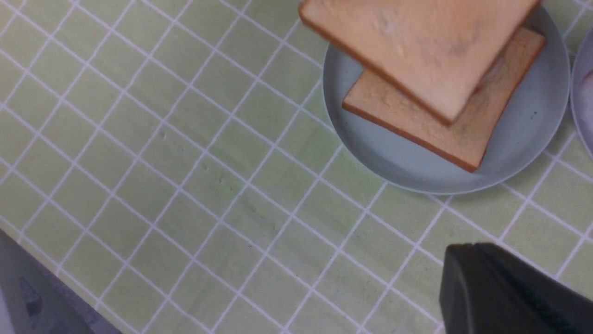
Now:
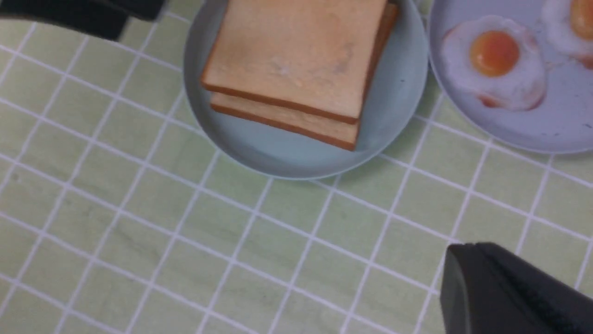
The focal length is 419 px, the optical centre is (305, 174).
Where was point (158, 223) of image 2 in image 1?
[278, 202]
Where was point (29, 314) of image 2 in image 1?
[159, 256]
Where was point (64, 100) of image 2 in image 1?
[212, 73]
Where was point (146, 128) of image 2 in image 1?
[281, 113]
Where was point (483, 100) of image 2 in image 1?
out of view
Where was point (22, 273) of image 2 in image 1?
[159, 219]
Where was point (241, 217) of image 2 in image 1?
[352, 212]
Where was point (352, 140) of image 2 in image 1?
[476, 164]
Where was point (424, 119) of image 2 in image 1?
[551, 156]
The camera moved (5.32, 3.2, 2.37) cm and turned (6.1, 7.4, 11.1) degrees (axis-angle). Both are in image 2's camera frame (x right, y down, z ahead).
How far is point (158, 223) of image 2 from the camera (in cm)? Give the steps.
In image 1: (278, 202)
Lens distortion: small
Corrected for the turn = (278, 202) rotated by (-6.1, -7.4, -11.1) degrees = (233, 258)
Shift in x = 233 - 158 = 75 px
Pixels from centre = 233 - 305 = -72 px
Depth = (focal length * move right - pixels from centre * move ahead) / shift = (419 * 5.32 - (-72) * 2.37) / 75 = (2229.08 - (-170.64)) / 75 = 2399.72 / 75 = 32.0 cm
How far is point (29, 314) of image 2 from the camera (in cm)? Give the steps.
In image 1: (159, 256)
Lens distortion: small
Corrected for the turn = (159, 256) rotated by (-6.1, -7.4, -11.1) degrees = (115, 344)
Shift in x = 115 - 29 = 86 px
Pixels from centre = 115 - 305 = -190 px
Depth = (focal length * move right - pixels from centre * move ahead) / shift = (419 * 5.32 - (-190) * 2.37) / 86 = (2229.08 - (-450.3)) / 86 = 2679.38 / 86 = 31.2 cm
